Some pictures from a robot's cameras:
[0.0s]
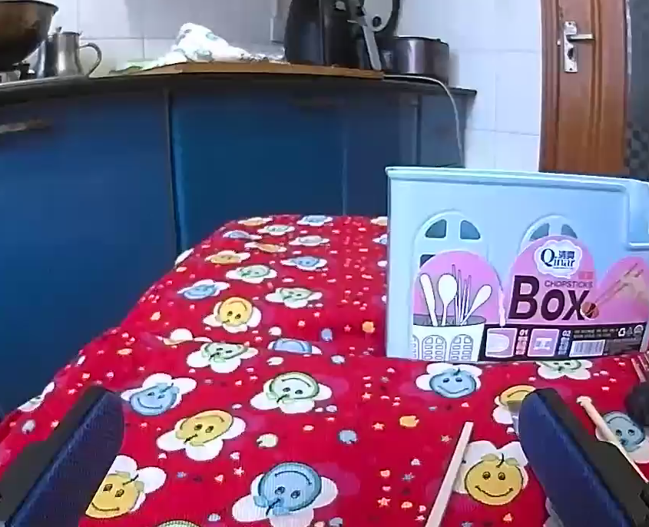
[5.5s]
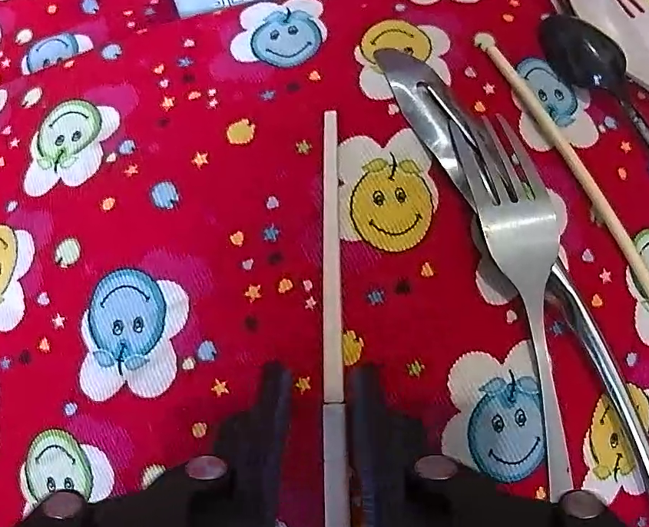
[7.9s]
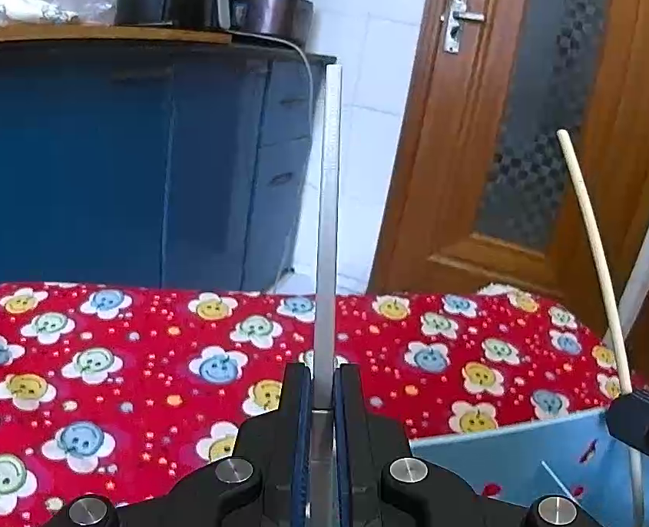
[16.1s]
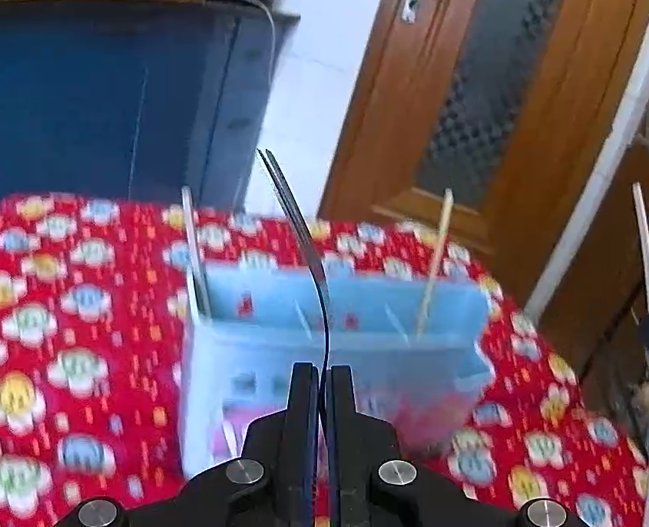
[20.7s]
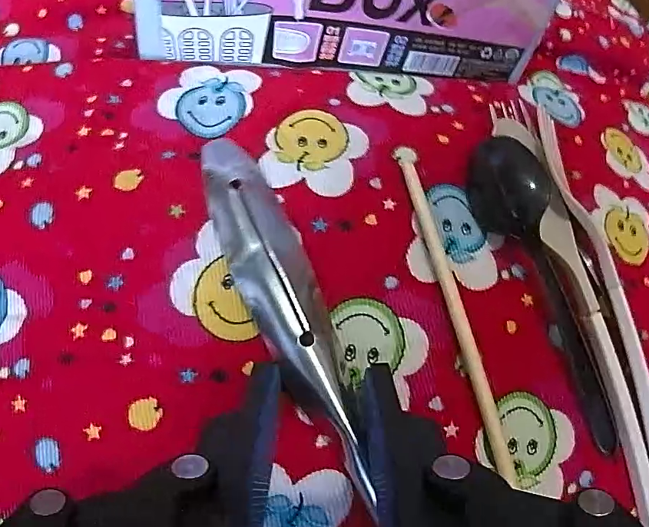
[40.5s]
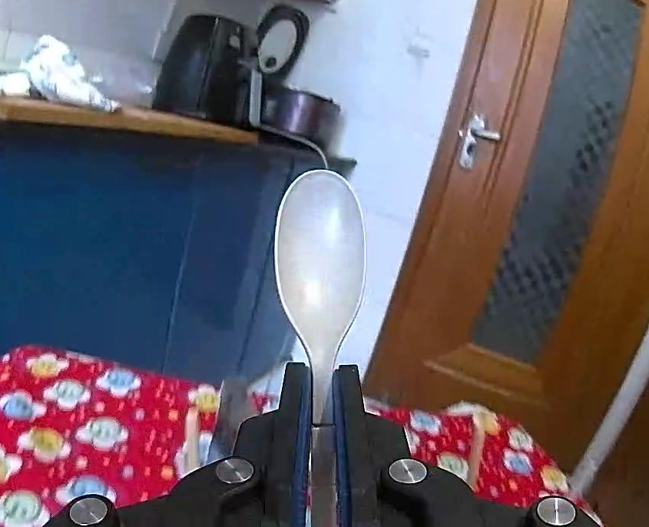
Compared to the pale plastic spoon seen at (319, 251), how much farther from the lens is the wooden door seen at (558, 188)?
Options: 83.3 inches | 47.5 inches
47.5 inches
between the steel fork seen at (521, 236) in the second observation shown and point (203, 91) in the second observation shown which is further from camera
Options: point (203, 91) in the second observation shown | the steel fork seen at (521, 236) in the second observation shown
point (203, 91) in the second observation shown
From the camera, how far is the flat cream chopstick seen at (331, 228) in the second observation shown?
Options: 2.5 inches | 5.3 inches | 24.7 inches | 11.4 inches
5.3 inches
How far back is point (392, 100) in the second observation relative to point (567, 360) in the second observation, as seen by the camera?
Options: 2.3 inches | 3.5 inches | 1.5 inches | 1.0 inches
1.0 inches
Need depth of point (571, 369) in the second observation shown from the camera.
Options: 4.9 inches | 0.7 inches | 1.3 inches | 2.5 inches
4.9 inches
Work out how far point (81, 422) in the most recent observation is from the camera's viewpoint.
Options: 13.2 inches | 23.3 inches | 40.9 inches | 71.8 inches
13.2 inches
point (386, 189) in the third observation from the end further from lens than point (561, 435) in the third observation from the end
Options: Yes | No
Yes
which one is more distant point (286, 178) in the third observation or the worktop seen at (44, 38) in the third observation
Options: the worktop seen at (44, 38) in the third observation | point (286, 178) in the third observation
point (286, 178) in the third observation
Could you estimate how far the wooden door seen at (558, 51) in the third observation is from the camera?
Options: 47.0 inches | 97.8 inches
47.0 inches
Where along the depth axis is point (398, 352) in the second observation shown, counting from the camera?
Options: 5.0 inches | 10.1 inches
5.0 inches
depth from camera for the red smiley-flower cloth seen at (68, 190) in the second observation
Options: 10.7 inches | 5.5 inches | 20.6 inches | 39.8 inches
5.5 inches
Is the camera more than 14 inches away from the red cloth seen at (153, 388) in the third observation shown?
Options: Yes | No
No
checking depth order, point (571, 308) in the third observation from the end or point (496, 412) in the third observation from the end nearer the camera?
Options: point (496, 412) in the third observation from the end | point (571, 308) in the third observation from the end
point (496, 412) in the third observation from the end
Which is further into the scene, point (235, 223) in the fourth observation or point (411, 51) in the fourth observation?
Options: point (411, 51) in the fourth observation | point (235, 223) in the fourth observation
point (411, 51) in the fourth observation
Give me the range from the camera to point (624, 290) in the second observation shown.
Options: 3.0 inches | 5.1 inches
5.1 inches
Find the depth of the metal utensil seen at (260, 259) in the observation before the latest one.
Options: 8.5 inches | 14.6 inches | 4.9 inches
4.9 inches
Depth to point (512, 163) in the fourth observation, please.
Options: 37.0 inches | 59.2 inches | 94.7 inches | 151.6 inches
59.2 inches
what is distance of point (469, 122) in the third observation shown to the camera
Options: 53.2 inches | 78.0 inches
53.2 inches
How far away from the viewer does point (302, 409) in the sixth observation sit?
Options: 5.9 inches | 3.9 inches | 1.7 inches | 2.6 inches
3.9 inches
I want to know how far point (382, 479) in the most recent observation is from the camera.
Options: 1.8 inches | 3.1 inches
3.1 inches
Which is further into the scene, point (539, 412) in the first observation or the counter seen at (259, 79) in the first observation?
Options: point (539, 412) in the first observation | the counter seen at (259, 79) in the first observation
the counter seen at (259, 79) in the first observation
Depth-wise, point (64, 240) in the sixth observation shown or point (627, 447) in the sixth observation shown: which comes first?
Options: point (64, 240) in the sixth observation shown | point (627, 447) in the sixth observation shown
point (64, 240) in the sixth observation shown
